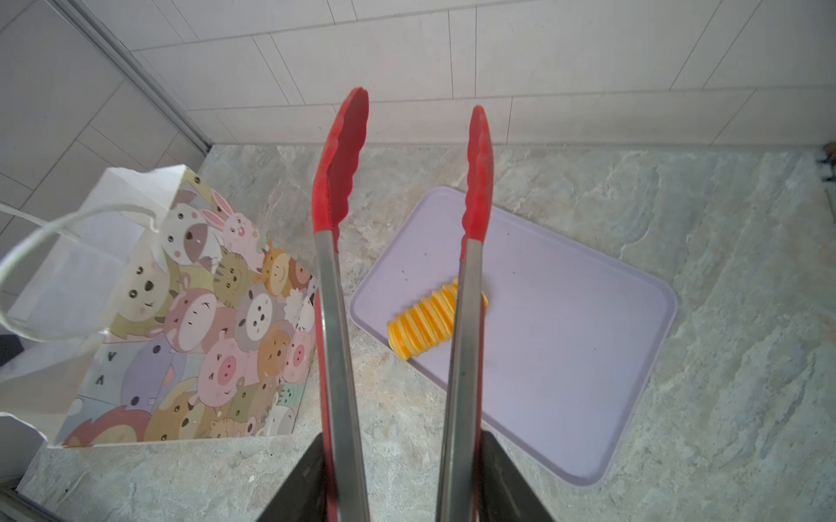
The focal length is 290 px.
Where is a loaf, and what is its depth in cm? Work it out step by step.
Pixel: (425, 326)
Edge pixels: (417, 303), (440, 344)
Size in the image = sqrt((440 - 417)^2 + (344 - 303)^2) = 47 px
Physical size ≈ 6.0 cm
Depth = focal length * physical size / size in the image = 290 * 6.0 / 47 = 37.0 cm
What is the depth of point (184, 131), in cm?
71.1
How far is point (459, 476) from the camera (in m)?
0.076
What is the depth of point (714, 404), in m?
0.330
